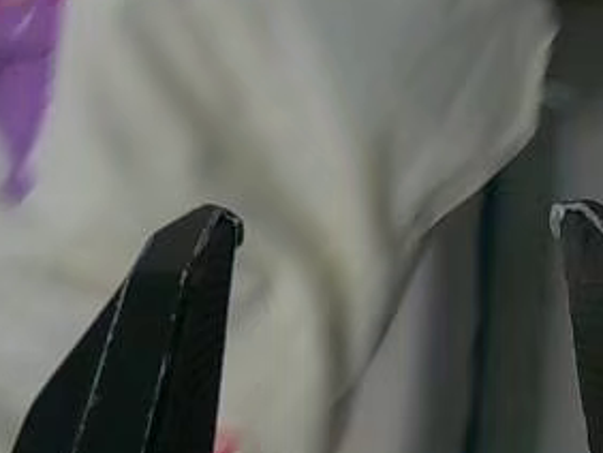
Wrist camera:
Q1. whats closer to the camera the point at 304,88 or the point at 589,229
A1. point at 589,229

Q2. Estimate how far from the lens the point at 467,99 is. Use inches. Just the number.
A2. 13.5

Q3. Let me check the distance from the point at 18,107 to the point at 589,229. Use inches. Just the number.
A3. 9.8

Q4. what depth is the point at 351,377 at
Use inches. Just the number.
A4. 13.5

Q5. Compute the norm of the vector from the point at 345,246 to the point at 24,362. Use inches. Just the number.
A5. 4.6

